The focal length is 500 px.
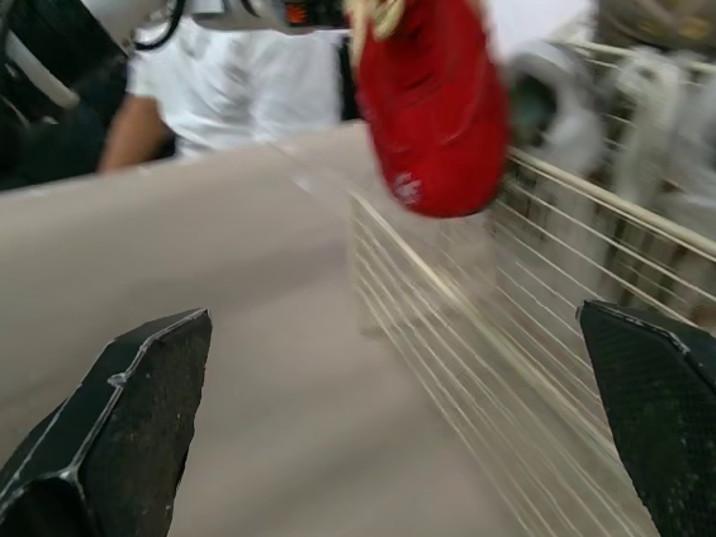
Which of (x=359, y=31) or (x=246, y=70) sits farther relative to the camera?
(x=246, y=70)

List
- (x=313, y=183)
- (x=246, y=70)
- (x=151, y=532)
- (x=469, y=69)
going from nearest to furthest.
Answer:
1. (x=151, y=532)
2. (x=469, y=69)
3. (x=313, y=183)
4. (x=246, y=70)

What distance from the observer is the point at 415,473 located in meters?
0.239

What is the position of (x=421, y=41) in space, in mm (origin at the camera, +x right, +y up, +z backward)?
(28, 102, -220)

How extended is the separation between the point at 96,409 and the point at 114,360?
10mm

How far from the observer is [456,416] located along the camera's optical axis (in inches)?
10.54

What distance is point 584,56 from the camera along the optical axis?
0.252 meters

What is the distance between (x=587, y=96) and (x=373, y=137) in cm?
10.8

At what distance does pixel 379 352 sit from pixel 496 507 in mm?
118

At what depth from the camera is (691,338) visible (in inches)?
2.90

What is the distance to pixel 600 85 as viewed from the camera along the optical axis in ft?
0.802

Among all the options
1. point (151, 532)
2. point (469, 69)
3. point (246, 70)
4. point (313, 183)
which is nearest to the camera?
point (151, 532)

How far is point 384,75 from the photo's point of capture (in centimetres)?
23.5

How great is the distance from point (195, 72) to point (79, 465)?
956 millimetres

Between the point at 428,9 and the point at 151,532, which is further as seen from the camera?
the point at 428,9

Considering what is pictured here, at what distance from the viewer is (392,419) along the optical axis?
268 mm

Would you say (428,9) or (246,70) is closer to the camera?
(428,9)

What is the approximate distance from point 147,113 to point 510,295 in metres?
0.869

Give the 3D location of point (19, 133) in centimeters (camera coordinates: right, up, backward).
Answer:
(-19.7, 7.9, -28.2)

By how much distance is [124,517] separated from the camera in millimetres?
63

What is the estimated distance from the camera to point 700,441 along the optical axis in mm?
67

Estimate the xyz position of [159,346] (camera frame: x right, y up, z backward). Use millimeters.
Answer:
(-31, -12, -77)

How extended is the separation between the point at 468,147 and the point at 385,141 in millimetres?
44
